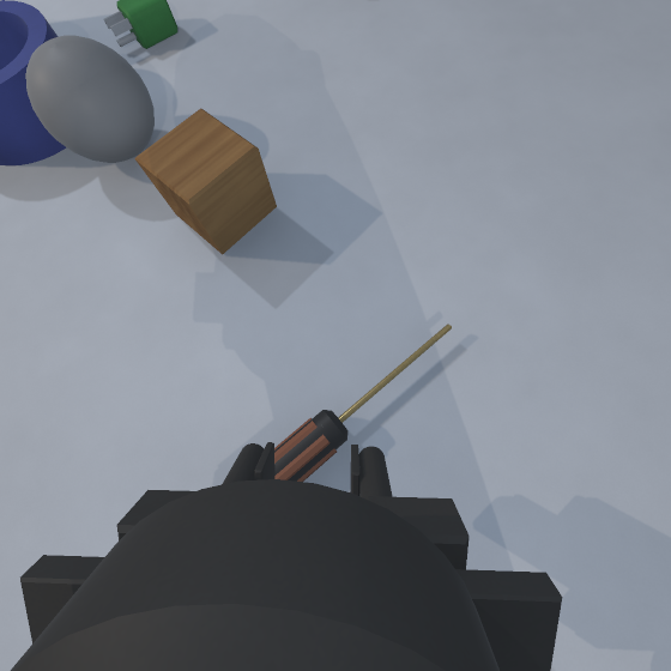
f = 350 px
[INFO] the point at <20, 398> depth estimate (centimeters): 19
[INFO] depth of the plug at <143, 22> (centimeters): 27
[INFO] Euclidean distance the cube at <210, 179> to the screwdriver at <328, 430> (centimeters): 14
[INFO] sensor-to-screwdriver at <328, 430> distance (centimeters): 16
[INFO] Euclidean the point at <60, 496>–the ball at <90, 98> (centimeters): 21
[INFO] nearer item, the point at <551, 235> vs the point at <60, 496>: point at <60, 496>
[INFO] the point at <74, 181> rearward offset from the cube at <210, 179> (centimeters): 7
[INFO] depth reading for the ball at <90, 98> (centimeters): 20
